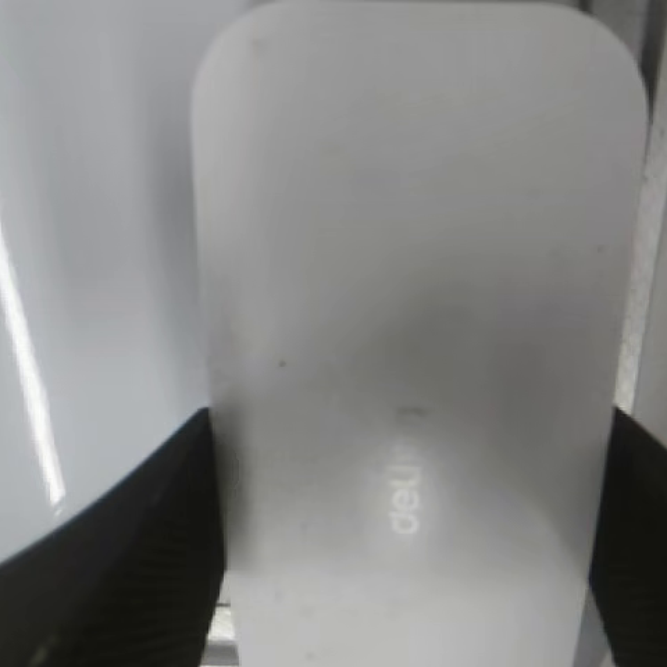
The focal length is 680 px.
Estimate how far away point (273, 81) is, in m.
0.091
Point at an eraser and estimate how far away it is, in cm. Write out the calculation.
Location: (409, 348)
Edges: (210, 333), (620, 333)
Apparent size = 620 - 210 = 410 px
Actual size ≈ 6.0 cm
Distance = focal length * actual size / apparent size = 680 * 6.0 / 410 = 10.0 cm
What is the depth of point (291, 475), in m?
0.105
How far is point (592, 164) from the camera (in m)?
0.091
